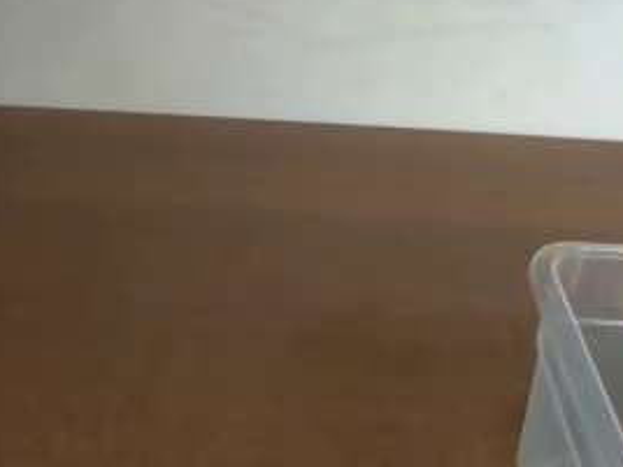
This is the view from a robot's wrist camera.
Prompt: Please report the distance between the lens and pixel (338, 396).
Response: 35.5 cm.

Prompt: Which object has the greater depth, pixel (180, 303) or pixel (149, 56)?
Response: Pixel (149, 56).

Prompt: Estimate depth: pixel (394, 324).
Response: 40.6 cm.

